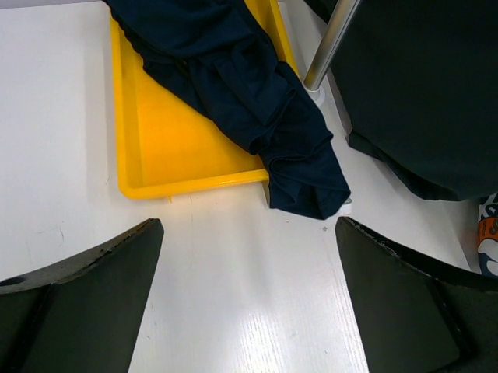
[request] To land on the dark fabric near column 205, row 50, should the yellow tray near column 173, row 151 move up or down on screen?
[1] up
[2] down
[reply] 1
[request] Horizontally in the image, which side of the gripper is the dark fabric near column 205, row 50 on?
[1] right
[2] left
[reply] 2
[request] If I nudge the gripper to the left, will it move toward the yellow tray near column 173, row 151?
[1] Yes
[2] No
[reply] 1
